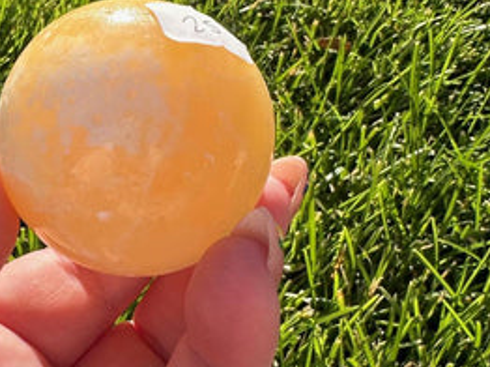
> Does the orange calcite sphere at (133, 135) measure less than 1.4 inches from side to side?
no
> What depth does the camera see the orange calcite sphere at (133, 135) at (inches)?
12.2
